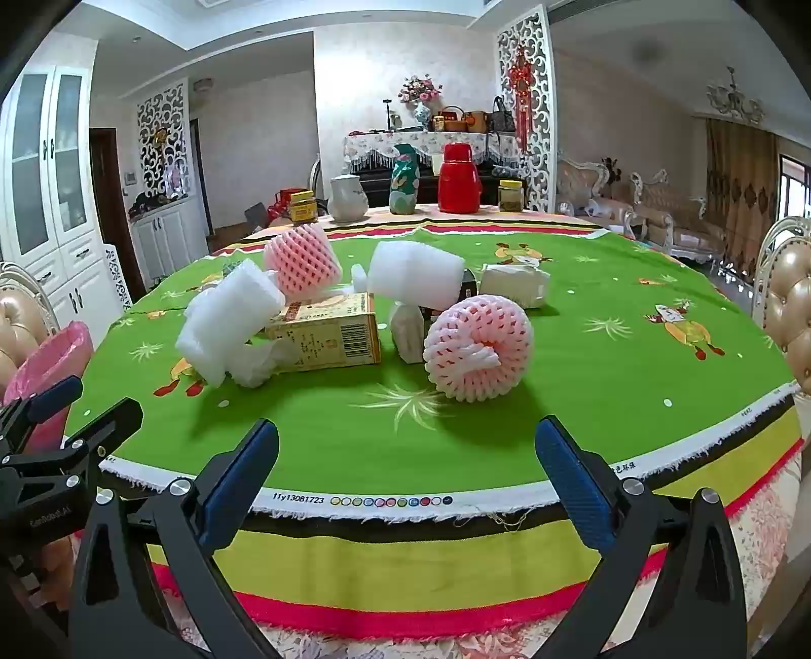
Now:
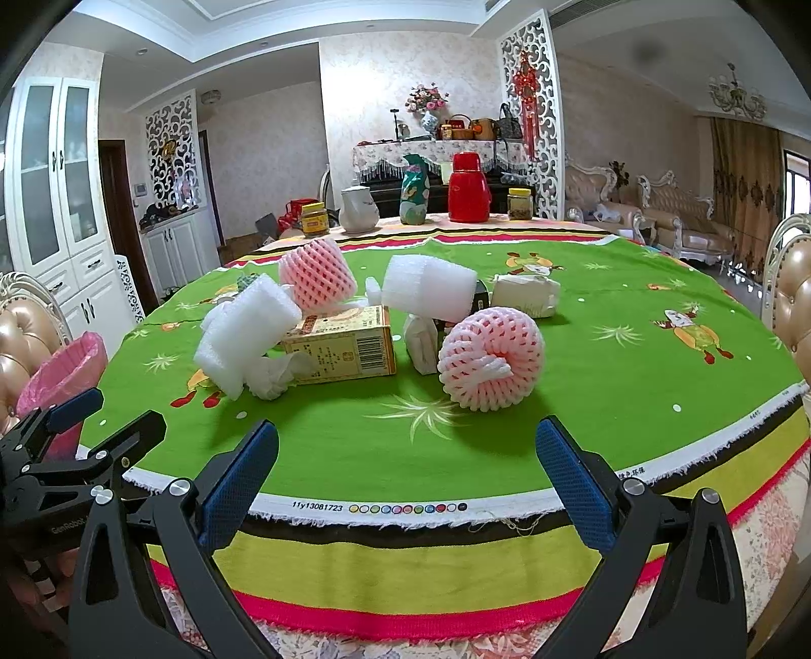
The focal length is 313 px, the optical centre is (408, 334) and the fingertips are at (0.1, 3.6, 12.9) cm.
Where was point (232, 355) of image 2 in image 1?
[215, 342]
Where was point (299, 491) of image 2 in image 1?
[280, 482]
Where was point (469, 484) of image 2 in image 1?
[454, 477]
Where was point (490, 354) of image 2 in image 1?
[478, 343]
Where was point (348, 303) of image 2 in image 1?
[333, 290]
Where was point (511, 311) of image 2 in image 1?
[499, 299]
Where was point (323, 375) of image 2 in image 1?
[306, 363]
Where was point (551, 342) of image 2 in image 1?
[540, 333]
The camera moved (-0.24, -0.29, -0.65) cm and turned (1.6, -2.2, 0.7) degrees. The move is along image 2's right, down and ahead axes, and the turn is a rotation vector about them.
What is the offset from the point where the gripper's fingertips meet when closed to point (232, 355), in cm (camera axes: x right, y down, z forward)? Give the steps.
In image 1: (215, 342)
Lens distortion: too large to triangulate
Estimated depth ≈ 23.5 cm
Right of the camera ≈ -14.9 cm
Down from the camera ≈ 1.8 cm
Offset = (right, down, depth) − fingertips = (-14.9, 1.8, 23.5) − (0.1, 3.6, 12.9) = (-15.0, -1.8, 10.6) cm
Between the fingers? no
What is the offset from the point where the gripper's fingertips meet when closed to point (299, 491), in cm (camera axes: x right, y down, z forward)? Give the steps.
In image 1: (280, 482)
Lens distortion: too large to triangulate
Estimated depth ≈ 17.9 cm
Right of the camera ≈ -7.2 cm
Down from the camera ≈ 10.3 cm
Offset = (right, down, depth) − fingertips = (-7.2, 10.3, 17.9) − (0.1, 3.6, 12.9) = (-7.3, 6.7, 5.0) cm
Between the fingers? no
